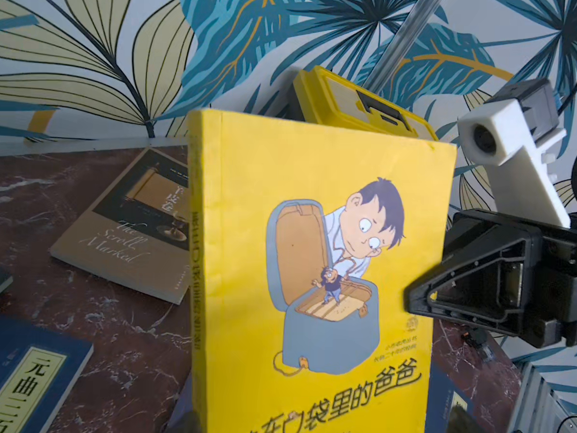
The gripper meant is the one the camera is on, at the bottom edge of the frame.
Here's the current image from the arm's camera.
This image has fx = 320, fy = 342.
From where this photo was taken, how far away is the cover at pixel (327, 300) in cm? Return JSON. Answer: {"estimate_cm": 17.4}
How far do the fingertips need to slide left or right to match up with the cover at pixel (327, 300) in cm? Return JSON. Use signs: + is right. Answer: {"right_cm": 0.2}
